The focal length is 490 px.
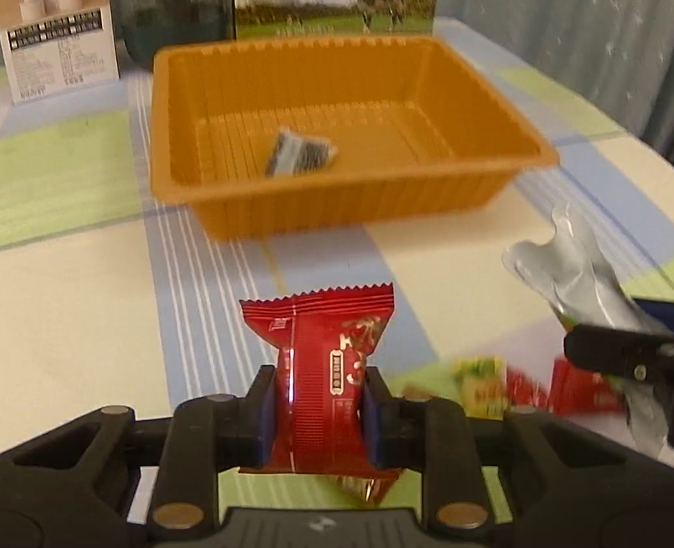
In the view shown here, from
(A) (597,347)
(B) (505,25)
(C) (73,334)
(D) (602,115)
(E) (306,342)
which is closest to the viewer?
(E) (306,342)

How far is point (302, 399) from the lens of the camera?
13.6 cm

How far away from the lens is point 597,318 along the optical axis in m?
0.175

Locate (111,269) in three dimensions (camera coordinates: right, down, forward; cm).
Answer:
(-14.7, -0.2, 29.3)

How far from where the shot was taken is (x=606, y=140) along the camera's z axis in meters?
0.473

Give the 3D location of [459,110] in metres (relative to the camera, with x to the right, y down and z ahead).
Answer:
(0.109, -0.144, 0.403)

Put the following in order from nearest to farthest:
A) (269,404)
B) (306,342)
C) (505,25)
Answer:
(269,404) → (306,342) → (505,25)

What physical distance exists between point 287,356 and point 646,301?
150 mm

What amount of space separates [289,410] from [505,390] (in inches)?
5.79

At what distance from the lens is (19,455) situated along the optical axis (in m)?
0.068

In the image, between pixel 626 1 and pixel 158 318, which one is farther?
pixel 626 1

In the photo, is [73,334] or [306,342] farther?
[73,334]

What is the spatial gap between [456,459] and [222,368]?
19.5 centimetres

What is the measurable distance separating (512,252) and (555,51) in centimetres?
109.6

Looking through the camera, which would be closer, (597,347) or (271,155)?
(597,347)

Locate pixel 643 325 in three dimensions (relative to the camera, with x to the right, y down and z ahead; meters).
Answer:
(0.120, 0.021, 0.163)

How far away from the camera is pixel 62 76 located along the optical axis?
1.497 feet

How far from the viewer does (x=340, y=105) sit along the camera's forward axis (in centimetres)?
44.6

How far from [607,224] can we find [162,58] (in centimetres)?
40.5

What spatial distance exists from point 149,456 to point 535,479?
0.073m

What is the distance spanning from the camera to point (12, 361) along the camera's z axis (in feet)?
0.773

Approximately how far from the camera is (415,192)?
12.50 inches

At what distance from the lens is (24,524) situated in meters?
0.050
